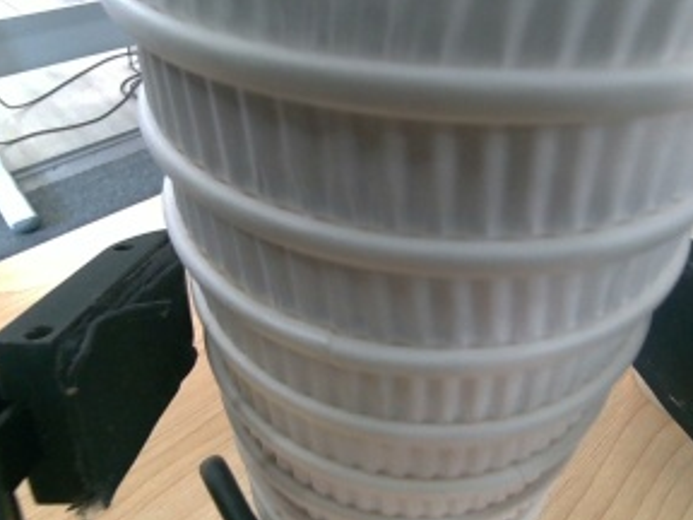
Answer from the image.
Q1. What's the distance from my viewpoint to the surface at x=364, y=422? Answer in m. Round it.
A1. Its depth is about 0.06 meters.

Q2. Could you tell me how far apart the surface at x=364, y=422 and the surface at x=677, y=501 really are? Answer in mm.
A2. About 260 millimeters.

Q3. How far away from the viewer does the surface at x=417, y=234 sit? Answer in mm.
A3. Approximately 47 millimeters.

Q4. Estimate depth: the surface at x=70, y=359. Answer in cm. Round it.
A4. 7 centimeters.

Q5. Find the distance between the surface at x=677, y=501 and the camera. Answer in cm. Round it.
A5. I'd estimate 24 centimeters.

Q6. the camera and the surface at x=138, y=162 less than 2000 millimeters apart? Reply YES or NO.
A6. YES

